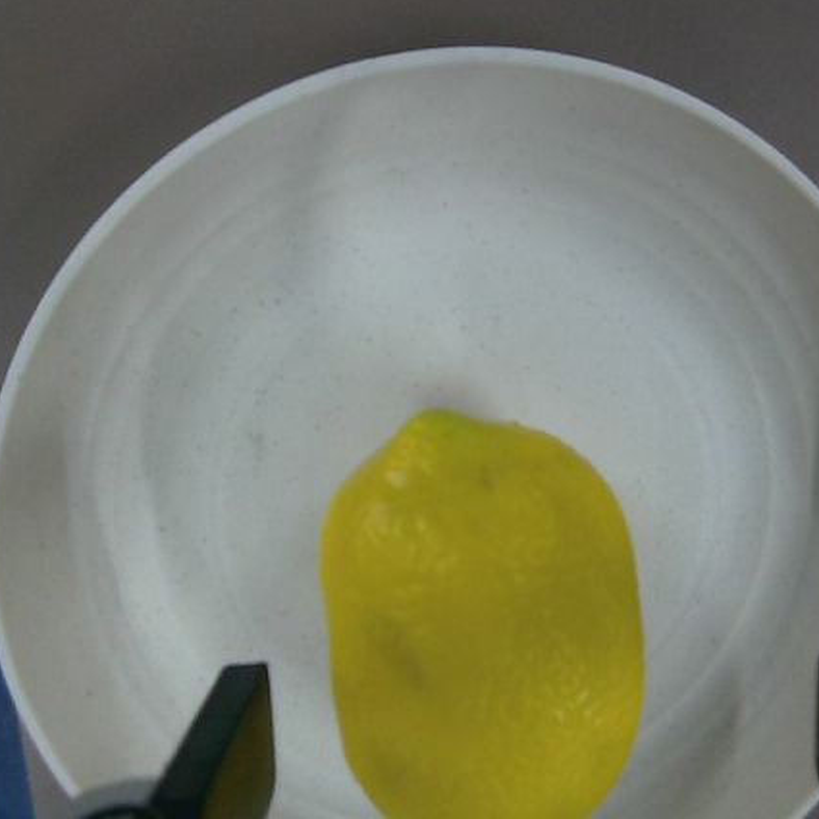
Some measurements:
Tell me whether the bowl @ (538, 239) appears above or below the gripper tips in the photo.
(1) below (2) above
2
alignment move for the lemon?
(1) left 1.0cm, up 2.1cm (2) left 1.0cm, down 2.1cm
1
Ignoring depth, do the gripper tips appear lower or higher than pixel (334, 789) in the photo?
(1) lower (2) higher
2
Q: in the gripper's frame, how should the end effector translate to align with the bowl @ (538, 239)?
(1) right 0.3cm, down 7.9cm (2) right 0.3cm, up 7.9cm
2
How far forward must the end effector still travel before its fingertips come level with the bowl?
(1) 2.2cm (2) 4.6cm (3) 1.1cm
2
